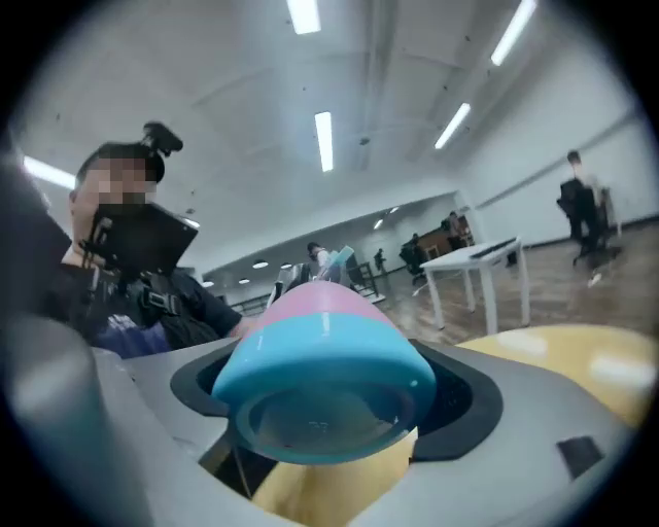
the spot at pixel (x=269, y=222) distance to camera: 169.8 inches
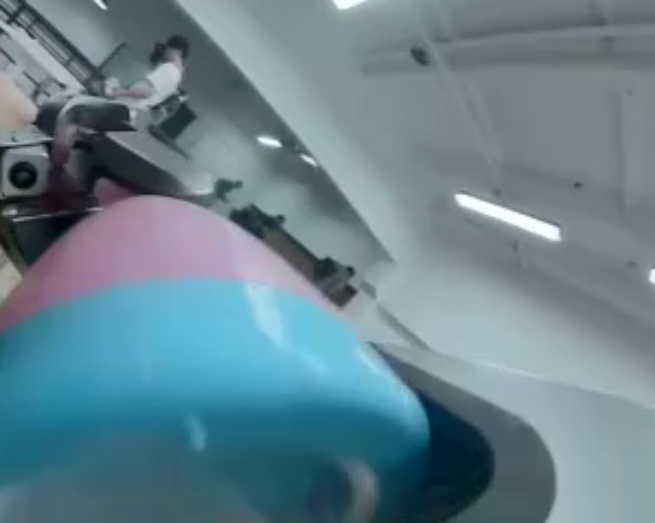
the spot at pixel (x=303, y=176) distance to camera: 261.5 inches
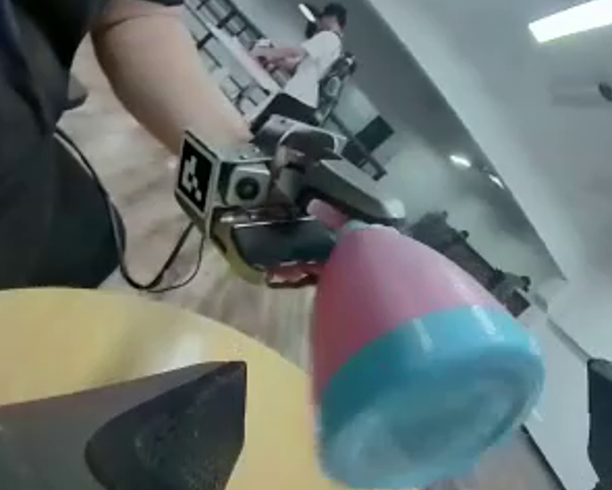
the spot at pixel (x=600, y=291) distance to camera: 153.7 inches
